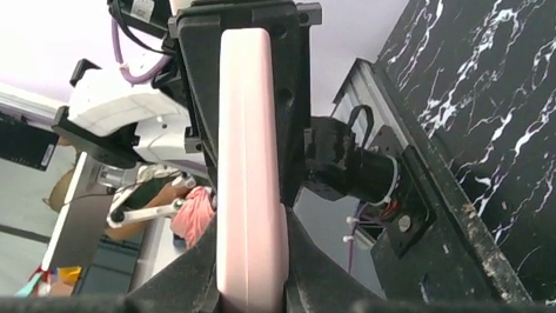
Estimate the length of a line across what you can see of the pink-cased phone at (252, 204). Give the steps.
True size ≈ 1.2 cm
Endpoints: (218, 204), (280, 204)
Apparent size = 280 − 218 = 62 px
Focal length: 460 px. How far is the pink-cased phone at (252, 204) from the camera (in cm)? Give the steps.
Distance = focal length × true size / apparent size = 460 × 1.2 / 62 = 8.9 cm
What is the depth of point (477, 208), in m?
0.42
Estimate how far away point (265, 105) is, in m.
0.10
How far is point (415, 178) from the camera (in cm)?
53.4
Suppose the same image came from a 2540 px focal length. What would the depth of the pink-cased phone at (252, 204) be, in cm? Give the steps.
Distance = focal length × true size / apparent size = 2540 × 1.2 / 62 = 49.2 cm
